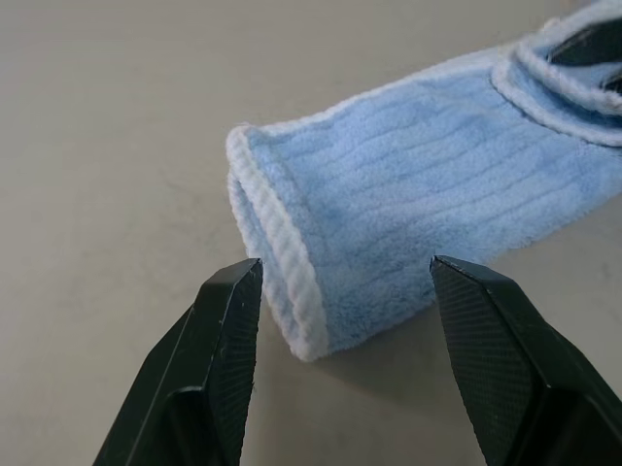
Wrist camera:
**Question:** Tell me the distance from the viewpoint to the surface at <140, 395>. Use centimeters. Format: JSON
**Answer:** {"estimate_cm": 6.0}

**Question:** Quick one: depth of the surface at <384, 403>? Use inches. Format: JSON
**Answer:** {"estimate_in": 4.4}

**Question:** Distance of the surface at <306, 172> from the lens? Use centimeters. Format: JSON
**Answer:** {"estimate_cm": 14.5}

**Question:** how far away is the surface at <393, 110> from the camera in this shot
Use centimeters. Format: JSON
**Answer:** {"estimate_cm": 16.3}

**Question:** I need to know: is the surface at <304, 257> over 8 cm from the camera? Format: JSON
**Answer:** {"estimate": true}

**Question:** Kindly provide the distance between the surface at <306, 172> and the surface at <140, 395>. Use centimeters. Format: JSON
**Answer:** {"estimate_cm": 10.1}

